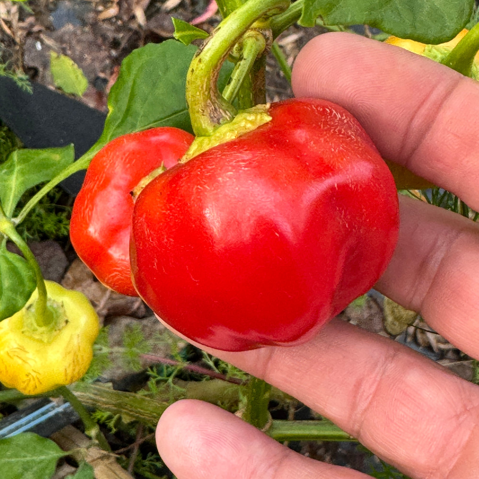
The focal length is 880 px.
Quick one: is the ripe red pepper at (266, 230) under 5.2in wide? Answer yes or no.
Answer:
yes
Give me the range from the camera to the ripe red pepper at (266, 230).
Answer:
The range from the camera to the ripe red pepper at (266, 230) is 6.9in.
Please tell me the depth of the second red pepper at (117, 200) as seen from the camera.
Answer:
As far as I can tell, the second red pepper at (117, 200) is 8.2in from the camera.
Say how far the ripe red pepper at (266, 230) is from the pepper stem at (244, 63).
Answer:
Taking depth into account, the ripe red pepper at (266, 230) and the pepper stem at (244, 63) are 1.5in apart.
